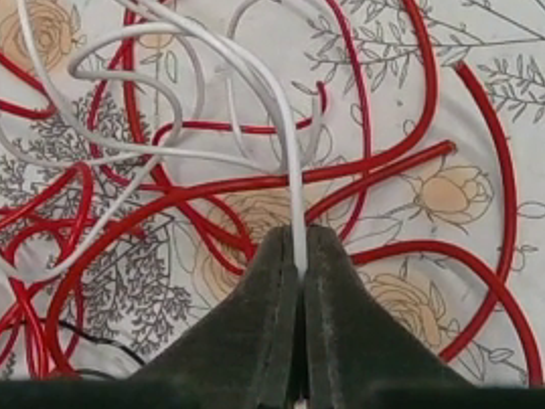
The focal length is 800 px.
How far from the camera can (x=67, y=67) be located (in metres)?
0.249

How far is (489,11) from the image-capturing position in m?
0.219

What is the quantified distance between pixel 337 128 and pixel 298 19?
3.6 centimetres

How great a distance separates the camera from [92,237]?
8.67 inches

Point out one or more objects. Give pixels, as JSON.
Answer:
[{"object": "white strand", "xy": [248, 88]}]

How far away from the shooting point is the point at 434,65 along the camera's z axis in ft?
0.721

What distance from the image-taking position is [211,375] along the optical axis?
0.082 m

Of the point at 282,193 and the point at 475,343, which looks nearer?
the point at 475,343

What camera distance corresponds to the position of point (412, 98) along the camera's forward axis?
222mm

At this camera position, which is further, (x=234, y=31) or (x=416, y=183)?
(x=234, y=31)

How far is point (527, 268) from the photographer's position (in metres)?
0.206

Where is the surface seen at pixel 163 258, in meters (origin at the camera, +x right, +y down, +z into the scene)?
(-0.032, 0.015, 0.236)

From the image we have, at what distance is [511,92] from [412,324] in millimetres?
69

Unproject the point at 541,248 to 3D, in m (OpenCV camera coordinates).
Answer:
(0.071, 0.011, 0.206)

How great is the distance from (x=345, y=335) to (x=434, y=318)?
124 mm

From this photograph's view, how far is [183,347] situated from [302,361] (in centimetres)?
1.4

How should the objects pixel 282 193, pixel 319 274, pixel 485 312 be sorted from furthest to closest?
pixel 282 193 > pixel 485 312 > pixel 319 274

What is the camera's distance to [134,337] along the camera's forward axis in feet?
0.770
